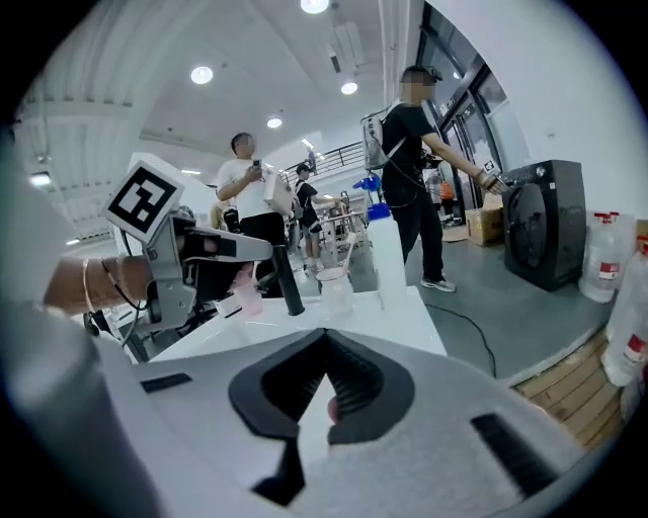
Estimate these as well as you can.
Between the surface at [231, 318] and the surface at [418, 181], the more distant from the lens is the surface at [418, 181].
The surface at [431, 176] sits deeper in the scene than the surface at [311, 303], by 292.8 centimetres.
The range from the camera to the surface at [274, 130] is 517.4 centimetres.
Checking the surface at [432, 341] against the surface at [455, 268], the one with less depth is the surface at [432, 341].
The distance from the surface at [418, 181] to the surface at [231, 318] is 119.9 centimetres.
